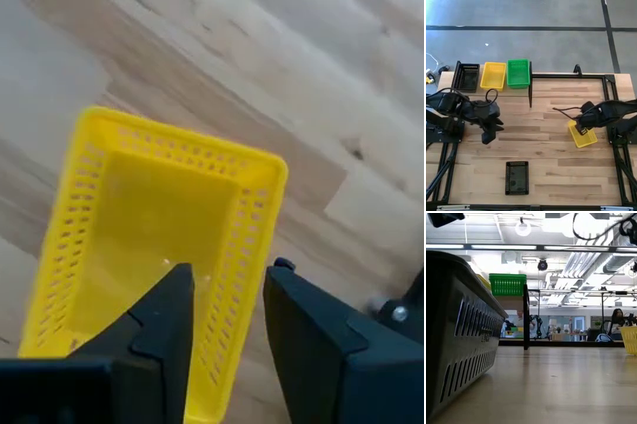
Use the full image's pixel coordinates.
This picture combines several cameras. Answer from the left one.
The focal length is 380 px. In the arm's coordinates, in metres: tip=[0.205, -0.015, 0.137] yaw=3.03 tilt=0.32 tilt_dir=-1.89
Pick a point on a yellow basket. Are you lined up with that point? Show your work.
Yellow basket: at (153, 235)
Spot straight below the gripper: (196, 229)
Offset right in the picture ~ -0.029 m
Offset up in the picture ~ -0.004 m
Picture right, in the arm's axes = (cos(yaw), sin(yaw)) = (cos(3.03), sin(3.03)) = (-0.994, 0.111)
Picture up, in the arm's axes = (-sin(yaw), cos(yaw)) = (-0.111, -0.994)
Move = offset right * picture right + offset up * picture up = -0.029 * (-0.994, 0.111) + (-0.004) * (-0.111, -0.994) = (0.029, 0.001) m
Target = tip + move = (0.205, -0.015) + (0.029, 0.001) = (0.234, -0.014) m
Length of the move = sqrt(0.029**2 + 0.001**2) = 0.029 m
Lined up (within 0.02 m)? 0.029 >= 0.02, so no
